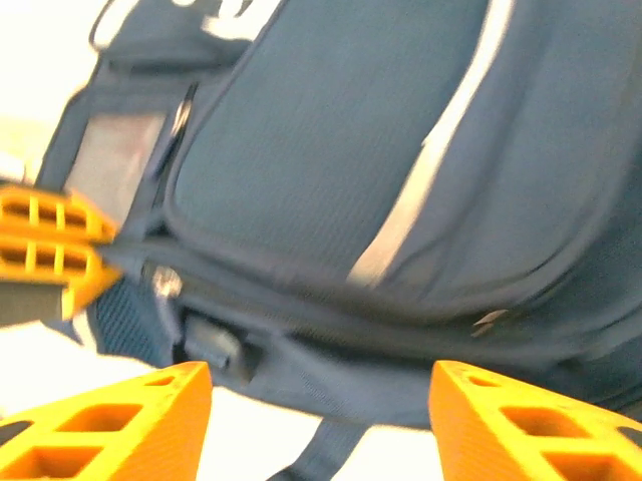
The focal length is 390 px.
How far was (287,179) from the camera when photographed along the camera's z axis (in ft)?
0.527

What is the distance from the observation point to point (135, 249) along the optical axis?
17.2 cm

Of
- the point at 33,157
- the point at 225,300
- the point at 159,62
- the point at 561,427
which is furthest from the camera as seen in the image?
the point at 33,157

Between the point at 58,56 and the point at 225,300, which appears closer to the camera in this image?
the point at 225,300

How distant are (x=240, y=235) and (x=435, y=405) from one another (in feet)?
0.310

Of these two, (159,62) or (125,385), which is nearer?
(125,385)

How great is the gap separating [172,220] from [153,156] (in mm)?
95

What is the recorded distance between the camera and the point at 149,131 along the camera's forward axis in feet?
0.827

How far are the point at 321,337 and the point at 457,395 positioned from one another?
0.076 metres

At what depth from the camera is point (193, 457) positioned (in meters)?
0.084

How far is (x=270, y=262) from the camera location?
0.149 meters

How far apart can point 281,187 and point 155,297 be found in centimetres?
7.1

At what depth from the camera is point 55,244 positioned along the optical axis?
0.565ft

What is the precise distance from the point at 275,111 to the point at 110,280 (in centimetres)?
11.2

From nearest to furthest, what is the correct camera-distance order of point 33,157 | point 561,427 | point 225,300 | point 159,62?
point 561,427 < point 225,300 < point 159,62 < point 33,157

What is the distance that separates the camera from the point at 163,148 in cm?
23.2

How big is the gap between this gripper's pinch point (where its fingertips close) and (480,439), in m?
0.037

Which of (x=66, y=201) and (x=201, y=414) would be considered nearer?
(x=201, y=414)

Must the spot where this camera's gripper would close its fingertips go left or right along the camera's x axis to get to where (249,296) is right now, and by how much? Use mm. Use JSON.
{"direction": "left", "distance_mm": 30}

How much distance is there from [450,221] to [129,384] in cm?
11.4

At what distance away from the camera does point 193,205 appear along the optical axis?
0.160 metres

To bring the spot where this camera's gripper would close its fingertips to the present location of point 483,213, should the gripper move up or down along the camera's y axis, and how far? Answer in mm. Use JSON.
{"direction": "up", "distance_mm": 45}

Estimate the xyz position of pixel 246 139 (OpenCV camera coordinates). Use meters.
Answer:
(-0.033, -0.043, 0.170)

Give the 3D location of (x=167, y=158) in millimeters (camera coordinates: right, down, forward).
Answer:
(-93, -48, 233)

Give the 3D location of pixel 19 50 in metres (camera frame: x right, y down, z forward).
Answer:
(-0.372, -0.232, 0.476)

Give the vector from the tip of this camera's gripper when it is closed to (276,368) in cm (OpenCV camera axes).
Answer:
(-2.1, 1.9, 7.3)

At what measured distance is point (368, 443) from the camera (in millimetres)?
226
